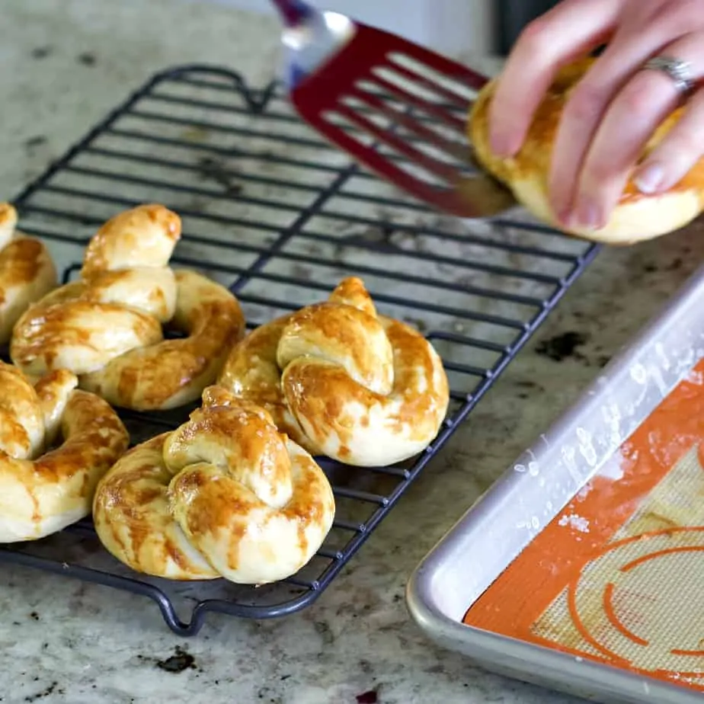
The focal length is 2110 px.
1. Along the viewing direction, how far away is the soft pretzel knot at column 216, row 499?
76.8 cm
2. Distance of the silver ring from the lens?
89.0 cm
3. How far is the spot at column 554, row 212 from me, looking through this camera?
92.6 cm
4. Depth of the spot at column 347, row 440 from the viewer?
82.0 cm
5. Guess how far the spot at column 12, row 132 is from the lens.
115.9 cm
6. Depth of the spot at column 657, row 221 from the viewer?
92.4 cm
